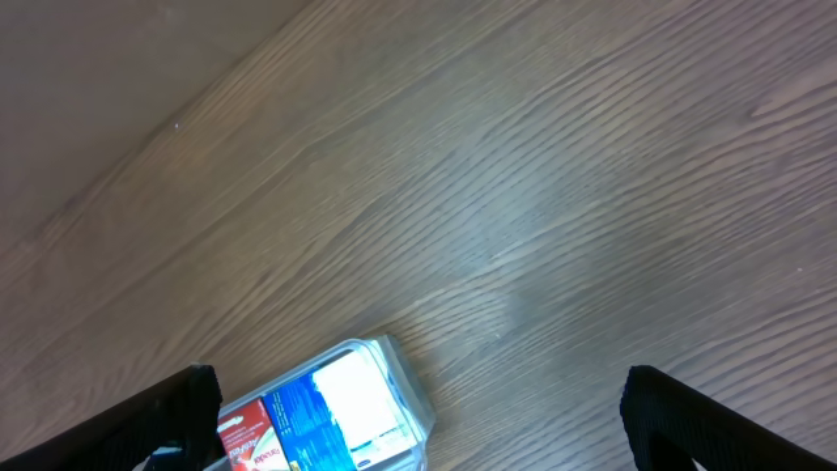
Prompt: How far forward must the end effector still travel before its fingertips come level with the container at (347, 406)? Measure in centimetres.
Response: About 24.7 cm

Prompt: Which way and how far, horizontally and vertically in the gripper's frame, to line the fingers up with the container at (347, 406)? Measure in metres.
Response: Left by 0.070 m; down by 0.267 m

